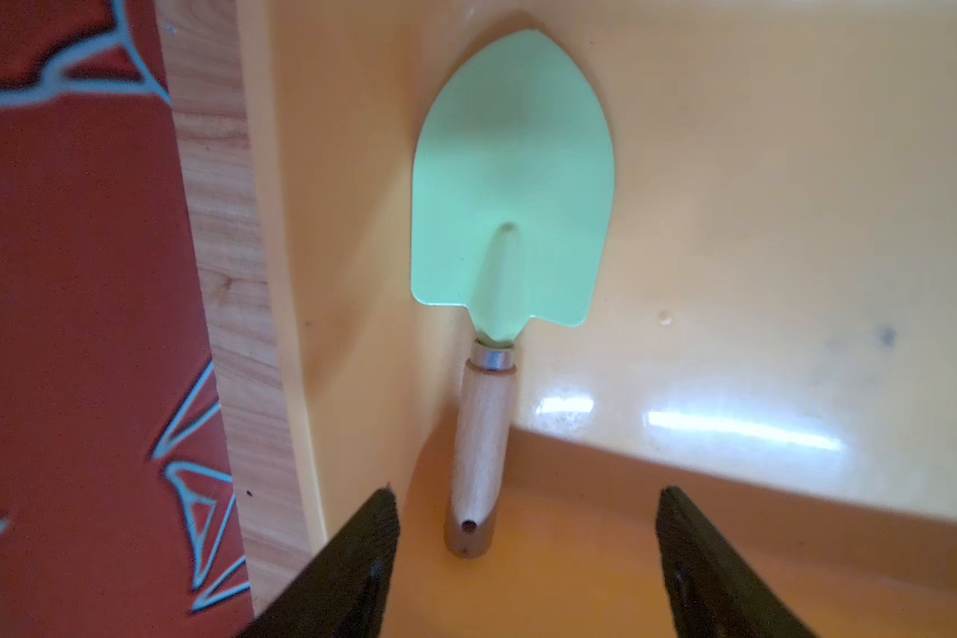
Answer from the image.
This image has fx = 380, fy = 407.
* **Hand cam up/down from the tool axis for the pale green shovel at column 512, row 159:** Up
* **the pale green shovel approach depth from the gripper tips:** 2.9 inches
